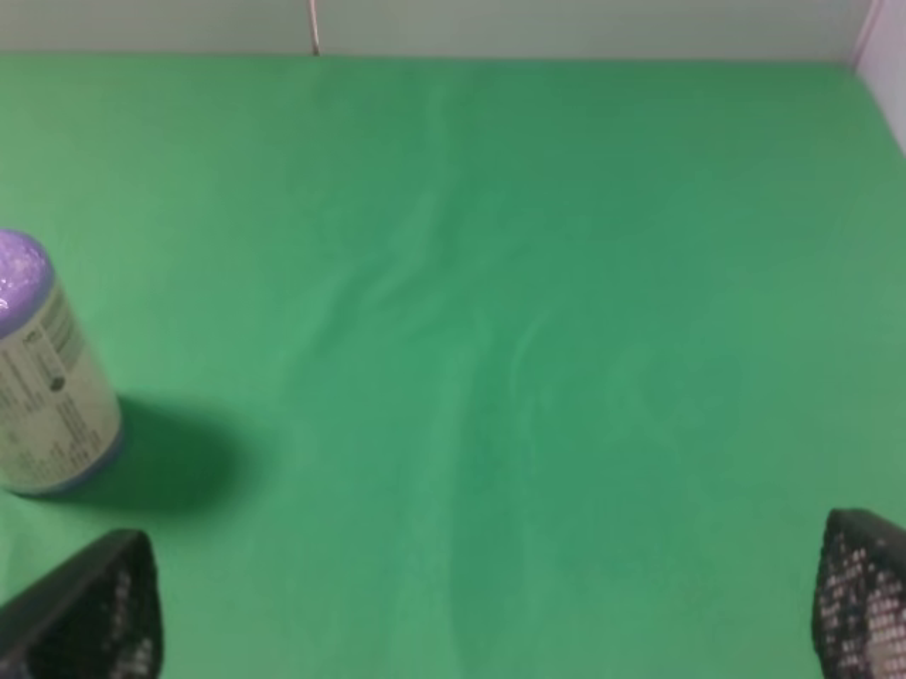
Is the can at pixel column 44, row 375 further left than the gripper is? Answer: Yep
